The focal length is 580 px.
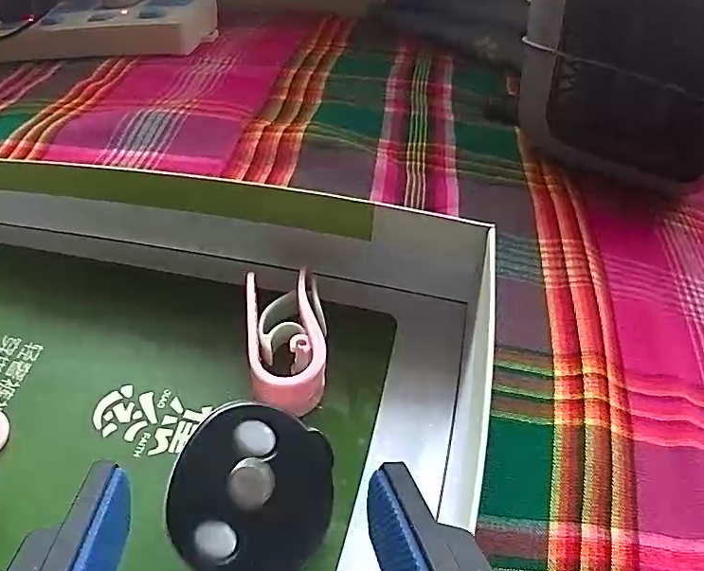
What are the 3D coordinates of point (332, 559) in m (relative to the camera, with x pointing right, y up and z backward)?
(-0.003, -0.069, -0.137)

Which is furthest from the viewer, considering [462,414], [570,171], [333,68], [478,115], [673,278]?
[333,68]

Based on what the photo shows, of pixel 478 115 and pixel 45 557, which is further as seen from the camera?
pixel 478 115

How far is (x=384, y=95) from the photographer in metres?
0.336

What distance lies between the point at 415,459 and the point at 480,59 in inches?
12.77

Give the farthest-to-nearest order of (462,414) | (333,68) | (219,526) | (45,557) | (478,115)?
1. (333,68)
2. (478,115)
3. (462,414)
4. (219,526)
5. (45,557)

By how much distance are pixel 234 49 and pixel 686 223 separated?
12.09 inches

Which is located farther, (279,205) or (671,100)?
(671,100)

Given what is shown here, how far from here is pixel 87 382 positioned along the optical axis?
0.168m

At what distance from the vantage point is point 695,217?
28.2 cm

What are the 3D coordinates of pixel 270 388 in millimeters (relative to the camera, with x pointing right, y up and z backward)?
(-22, -28, -153)

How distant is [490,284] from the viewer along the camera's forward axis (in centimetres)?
16.2

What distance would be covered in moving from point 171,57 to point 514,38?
9.46 inches

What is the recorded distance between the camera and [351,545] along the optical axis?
0.140 m

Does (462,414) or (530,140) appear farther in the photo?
(530,140)

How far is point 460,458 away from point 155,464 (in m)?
0.084

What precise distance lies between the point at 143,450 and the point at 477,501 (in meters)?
0.094

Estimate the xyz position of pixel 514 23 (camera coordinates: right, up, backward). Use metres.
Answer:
(0.121, 0.185, -0.375)

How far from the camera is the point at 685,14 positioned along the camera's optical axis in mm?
220

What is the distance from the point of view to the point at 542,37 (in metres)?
0.259

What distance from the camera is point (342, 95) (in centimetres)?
33.3

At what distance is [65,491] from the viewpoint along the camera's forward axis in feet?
0.462

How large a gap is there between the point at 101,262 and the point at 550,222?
19.4 cm
